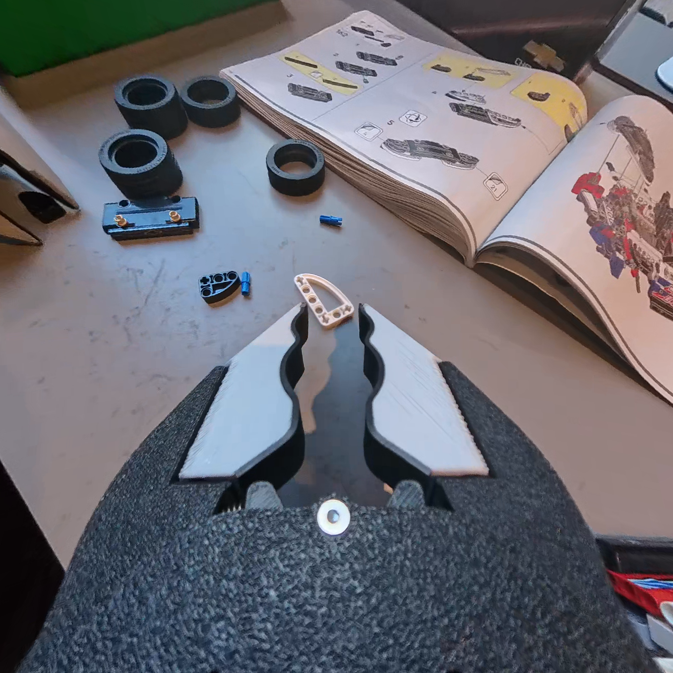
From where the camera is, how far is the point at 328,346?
0.555 ft

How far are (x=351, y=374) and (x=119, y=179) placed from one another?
0.629ft

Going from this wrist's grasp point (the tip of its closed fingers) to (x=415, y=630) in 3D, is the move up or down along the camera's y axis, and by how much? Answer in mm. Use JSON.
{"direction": "down", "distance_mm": 55}

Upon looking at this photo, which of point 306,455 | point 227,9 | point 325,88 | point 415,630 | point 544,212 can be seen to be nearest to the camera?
point 415,630

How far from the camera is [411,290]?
188 millimetres

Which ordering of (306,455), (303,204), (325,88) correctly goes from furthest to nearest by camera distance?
(325,88) > (303,204) > (306,455)

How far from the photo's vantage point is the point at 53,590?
189 mm

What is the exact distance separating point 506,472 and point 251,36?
40.7 centimetres

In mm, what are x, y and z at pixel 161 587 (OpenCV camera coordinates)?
(-27, 38, 43)

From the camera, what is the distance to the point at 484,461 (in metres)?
0.07

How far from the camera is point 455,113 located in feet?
0.70

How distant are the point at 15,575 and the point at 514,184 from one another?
1.381 feet

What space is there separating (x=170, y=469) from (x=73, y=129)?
11.52 inches

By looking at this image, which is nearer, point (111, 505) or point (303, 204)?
point (111, 505)

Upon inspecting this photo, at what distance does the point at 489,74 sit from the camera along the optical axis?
243 millimetres

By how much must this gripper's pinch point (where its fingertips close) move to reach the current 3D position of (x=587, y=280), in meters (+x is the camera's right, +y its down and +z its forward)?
(0.141, -0.017, 0.006)

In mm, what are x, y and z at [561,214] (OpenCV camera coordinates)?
(135, -73, 169)

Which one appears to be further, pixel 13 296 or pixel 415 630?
pixel 13 296

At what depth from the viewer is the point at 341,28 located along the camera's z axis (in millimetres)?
284

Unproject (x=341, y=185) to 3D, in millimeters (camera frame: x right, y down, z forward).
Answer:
(4, -115, 217)

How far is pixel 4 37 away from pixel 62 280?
0.689ft

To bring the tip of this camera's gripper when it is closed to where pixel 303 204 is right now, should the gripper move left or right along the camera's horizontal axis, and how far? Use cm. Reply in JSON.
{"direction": "left", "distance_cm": 2.4}

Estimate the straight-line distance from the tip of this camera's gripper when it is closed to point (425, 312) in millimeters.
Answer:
65

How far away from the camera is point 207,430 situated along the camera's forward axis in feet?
0.24

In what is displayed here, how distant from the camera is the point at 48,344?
0.515ft

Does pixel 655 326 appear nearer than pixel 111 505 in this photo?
No

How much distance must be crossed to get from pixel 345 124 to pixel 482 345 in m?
0.19
